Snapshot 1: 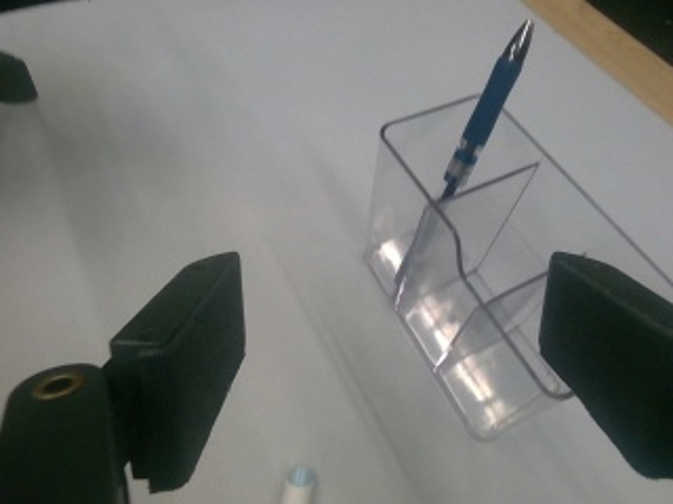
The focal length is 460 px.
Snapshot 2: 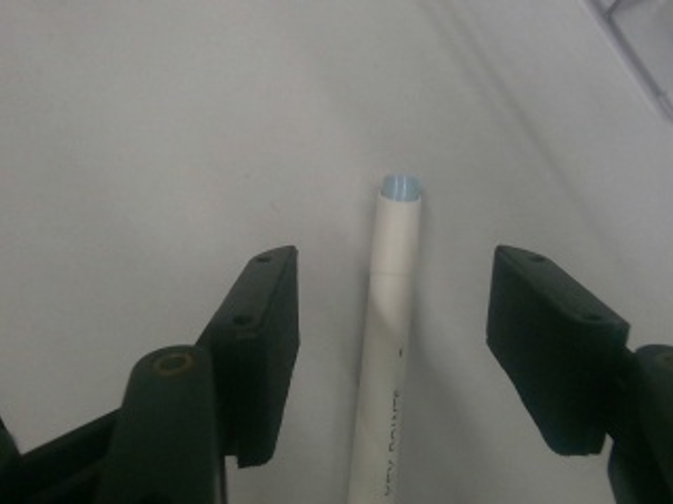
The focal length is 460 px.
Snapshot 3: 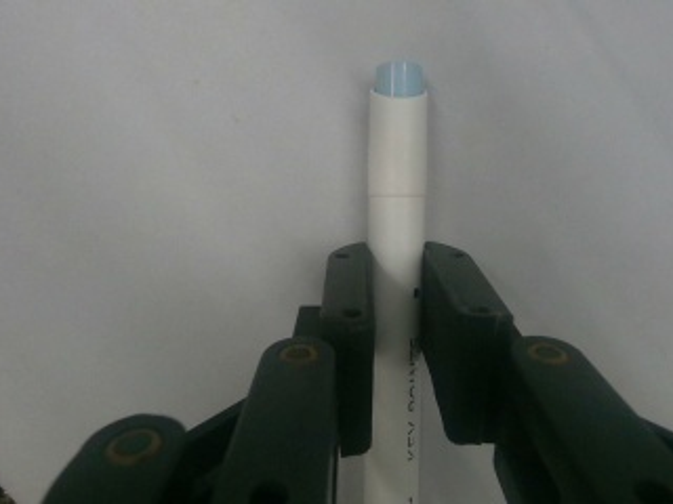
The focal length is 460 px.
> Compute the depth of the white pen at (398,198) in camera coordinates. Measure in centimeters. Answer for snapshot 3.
8.7 centimetres
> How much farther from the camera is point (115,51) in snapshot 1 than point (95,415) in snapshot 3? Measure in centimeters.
26.4 centimetres
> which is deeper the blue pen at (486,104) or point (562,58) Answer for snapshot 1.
point (562,58)
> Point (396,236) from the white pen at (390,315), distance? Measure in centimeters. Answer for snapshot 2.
2.3 centimetres
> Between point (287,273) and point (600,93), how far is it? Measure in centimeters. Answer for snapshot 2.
11.9 centimetres
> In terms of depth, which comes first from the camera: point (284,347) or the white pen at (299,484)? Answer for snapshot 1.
the white pen at (299,484)
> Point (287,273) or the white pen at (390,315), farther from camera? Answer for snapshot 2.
the white pen at (390,315)
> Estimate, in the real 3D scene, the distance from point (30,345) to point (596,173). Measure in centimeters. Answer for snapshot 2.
18.0 centimetres
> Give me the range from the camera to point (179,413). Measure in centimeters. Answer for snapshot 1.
6.6 centimetres
